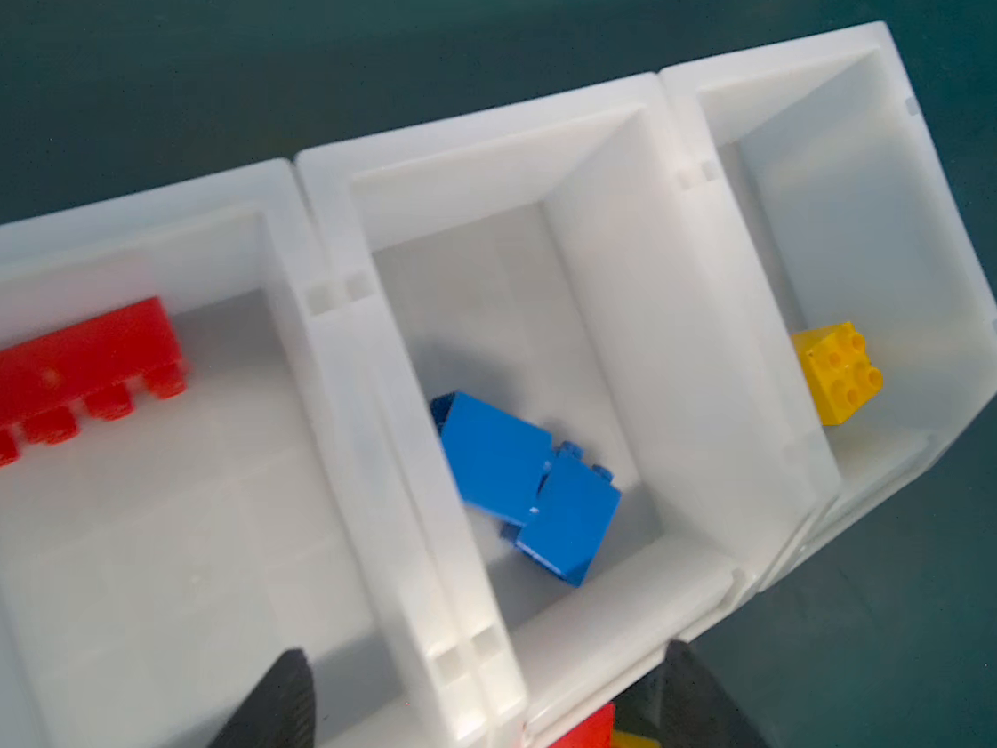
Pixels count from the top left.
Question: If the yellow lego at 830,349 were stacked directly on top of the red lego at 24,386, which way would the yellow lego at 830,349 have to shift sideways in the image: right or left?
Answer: Left

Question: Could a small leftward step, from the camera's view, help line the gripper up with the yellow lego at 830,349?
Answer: No

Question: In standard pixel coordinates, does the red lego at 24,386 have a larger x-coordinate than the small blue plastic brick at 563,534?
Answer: No

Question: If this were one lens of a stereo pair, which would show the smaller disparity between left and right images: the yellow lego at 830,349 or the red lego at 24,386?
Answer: The yellow lego

